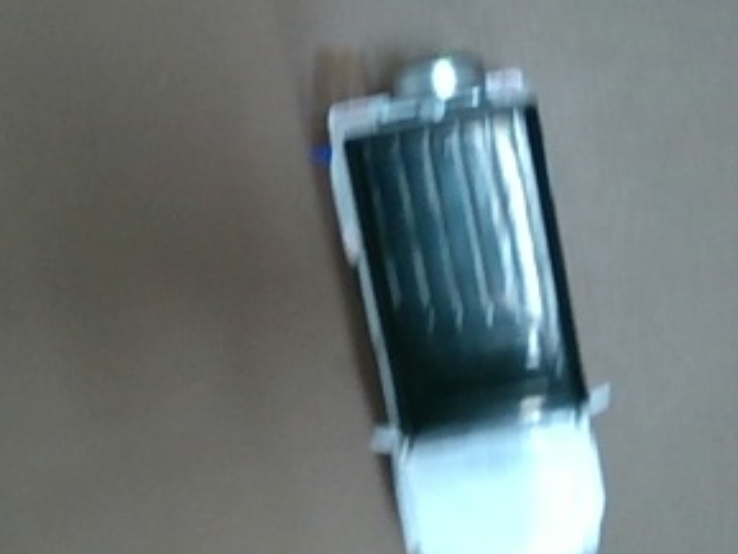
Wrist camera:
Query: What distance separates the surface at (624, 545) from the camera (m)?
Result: 0.281
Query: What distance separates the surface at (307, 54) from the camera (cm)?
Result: 25.8
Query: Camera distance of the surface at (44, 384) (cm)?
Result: 27.0
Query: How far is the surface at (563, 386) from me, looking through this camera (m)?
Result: 0.247
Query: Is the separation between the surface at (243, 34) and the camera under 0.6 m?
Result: Yes
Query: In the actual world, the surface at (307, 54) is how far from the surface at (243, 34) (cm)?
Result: 1.7
